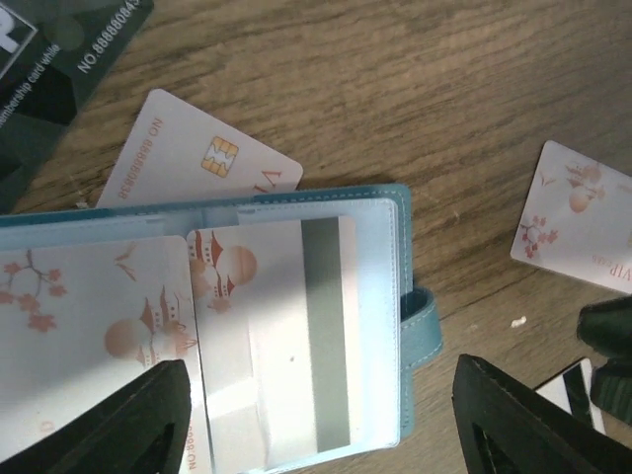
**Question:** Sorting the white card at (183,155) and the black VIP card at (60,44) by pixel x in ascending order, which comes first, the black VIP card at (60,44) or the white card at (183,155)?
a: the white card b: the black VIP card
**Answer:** b

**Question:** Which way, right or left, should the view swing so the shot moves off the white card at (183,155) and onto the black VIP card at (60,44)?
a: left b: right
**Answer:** a

